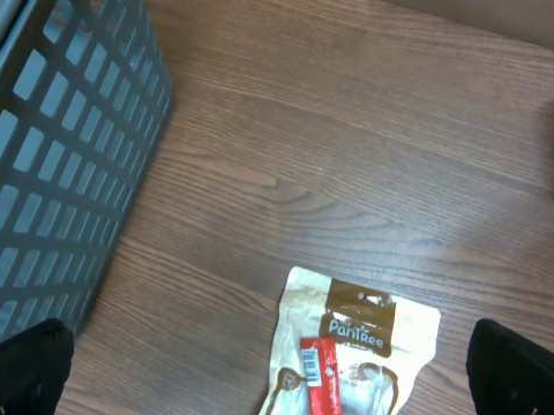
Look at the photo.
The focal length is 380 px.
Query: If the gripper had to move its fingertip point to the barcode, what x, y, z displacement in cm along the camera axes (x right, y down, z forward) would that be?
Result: (4.5, 10.5, 26.3)
